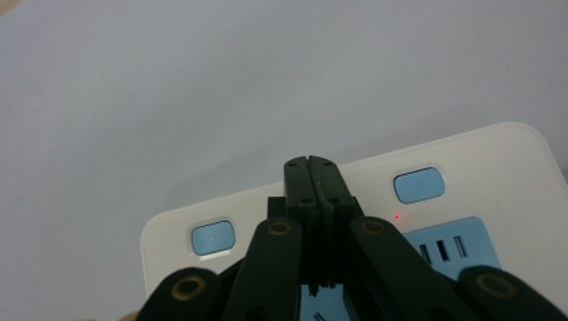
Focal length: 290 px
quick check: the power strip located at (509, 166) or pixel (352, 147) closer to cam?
power strip located at (509, 166)
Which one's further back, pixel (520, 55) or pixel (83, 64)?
pixel (83, 64)
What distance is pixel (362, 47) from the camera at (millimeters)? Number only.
162
